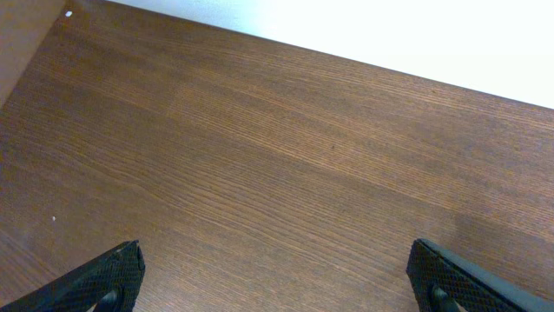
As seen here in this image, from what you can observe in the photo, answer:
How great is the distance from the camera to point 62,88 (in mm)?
421

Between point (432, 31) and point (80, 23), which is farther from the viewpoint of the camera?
point (80, 23)

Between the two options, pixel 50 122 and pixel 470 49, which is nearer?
pixel 470 49

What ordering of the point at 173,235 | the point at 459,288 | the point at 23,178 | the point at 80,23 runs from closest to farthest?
the point at 459,288 < the point at 173,235 < the point at 23,178 < the point at 80,23

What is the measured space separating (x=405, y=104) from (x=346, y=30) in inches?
4.56

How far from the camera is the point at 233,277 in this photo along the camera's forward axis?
0.318 m

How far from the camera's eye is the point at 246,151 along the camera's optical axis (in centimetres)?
35.6

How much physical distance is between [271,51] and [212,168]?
0.180 meters

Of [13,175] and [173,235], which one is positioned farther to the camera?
[13,175]

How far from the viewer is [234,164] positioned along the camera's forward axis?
0.354 meters

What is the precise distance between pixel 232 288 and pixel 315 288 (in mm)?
93

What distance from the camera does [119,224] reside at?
1.153ft

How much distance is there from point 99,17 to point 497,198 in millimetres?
610

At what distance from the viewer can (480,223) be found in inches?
11.82

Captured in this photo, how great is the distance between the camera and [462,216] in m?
0.304

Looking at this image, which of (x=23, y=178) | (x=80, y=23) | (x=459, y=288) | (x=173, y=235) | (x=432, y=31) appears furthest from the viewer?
(x=80, y=23)

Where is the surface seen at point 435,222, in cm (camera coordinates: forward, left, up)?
(30.7, -17.4, -7.3)

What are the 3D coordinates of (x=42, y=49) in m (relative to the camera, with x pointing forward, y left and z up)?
(0.446, 0.373, 0.170)

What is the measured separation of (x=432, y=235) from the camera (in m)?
0.303

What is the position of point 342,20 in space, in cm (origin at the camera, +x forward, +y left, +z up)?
(31.6, -7.4, 15.2)

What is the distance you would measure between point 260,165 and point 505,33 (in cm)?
28.0

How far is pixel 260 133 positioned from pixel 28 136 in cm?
34.1

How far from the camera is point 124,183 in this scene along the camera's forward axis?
365 millimetres
